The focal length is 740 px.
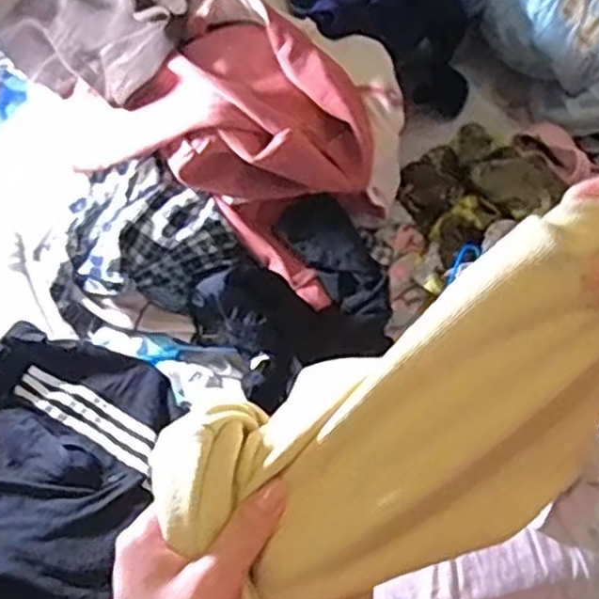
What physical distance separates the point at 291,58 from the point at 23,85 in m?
0.436

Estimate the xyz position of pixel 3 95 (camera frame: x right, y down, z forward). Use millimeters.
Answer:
(-447, -306, 1171)

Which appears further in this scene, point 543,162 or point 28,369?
point 543,162

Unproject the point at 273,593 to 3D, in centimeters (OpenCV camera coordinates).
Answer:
(-1.3, 14.0, 34.0)

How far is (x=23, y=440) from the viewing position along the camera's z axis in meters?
0.849

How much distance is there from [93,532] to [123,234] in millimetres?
365

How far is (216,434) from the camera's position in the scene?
36.3 cm

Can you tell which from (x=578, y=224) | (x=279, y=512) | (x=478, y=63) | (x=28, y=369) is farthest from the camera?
(x=478, y=63)

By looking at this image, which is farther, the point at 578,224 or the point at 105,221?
the point at 105,221

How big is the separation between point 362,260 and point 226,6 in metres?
0.359

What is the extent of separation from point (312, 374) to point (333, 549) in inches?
3.94

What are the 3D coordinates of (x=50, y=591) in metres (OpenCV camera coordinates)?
(-0.264, 0.310, 0.775)

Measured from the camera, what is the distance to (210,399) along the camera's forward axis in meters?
0.989

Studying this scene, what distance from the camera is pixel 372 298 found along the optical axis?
100.0 cm

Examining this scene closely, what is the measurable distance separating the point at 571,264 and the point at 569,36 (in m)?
0.856

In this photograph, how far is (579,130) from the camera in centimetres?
113.9

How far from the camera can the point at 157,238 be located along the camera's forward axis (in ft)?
3.167

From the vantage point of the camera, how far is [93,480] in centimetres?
83.9

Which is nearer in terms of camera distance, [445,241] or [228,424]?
[228,424]

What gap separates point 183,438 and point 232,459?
0.085 ft

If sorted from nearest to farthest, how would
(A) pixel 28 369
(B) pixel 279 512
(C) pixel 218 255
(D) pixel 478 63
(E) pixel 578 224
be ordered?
(E) pixel 578 224 → (B) pixel 279 512 → (A) pixel 28 369 → (C) pixel 218 255 → (D) pixel 478 63

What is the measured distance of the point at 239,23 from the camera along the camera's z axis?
37.50 inches

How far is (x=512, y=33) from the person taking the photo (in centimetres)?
112.4
